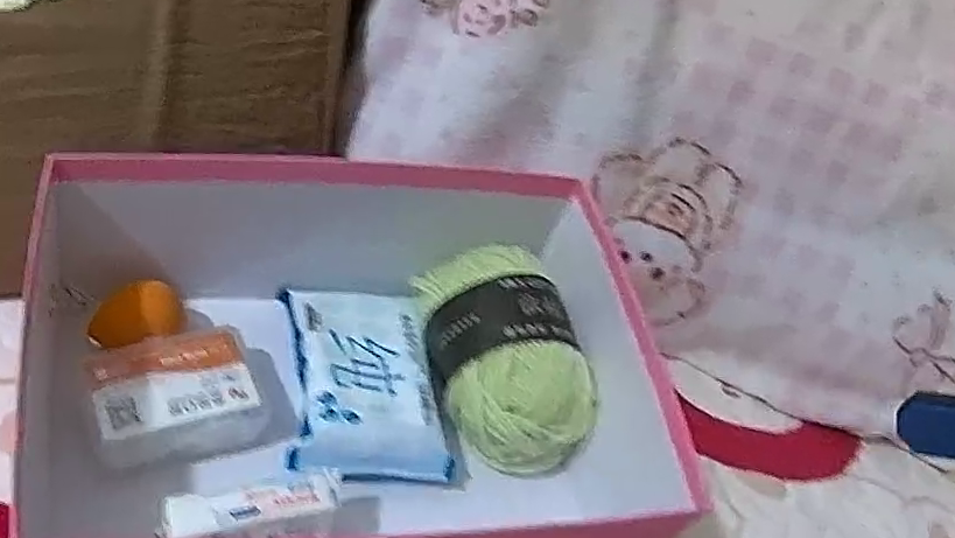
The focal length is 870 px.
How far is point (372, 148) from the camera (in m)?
0.482
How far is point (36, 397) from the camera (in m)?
0.353
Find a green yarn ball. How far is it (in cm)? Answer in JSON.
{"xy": [507, 364], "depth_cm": 42.7}
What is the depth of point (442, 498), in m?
0.453
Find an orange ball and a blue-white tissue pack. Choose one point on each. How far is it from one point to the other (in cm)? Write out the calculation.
Orange ball: pixel (138, 311), depth ≈ 43.9 cm
Blue-white tissue pack: pixel (365, 386), depth ≈ 45.3 cm
Gap across the image ≈ 12.4 cm
Depth gap = 45.3 - 43.9 = 1.4 cm
Distance = √(gap across the image² + depth gap²) = √(12.4² + 1.4²) = 12.5 cm
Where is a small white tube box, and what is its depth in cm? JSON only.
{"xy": [252, 510], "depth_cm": 38.1}
